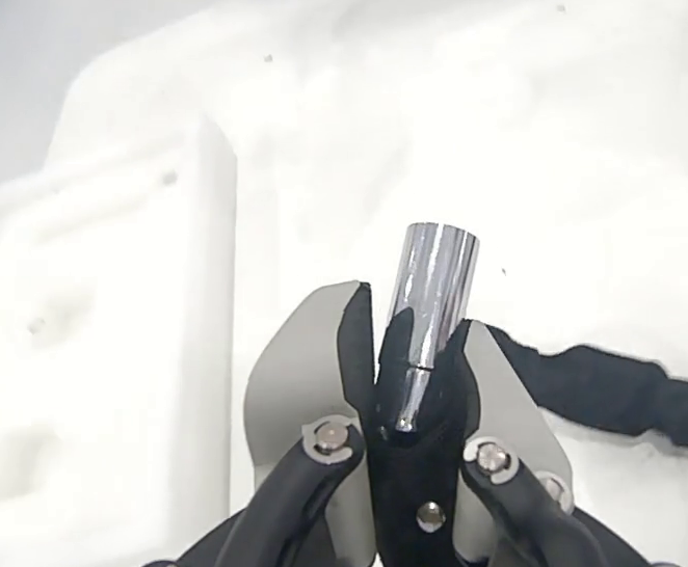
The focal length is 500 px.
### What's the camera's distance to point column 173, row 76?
It's 52.9 cm away.

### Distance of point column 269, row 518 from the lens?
I'd say 7.7 cm.

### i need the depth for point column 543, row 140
Depth: 31.3 cm.

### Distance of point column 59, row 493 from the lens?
About 25.0 cm.

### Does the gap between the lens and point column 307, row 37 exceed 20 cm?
yes

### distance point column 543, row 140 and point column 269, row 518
Around 30.3 cm.

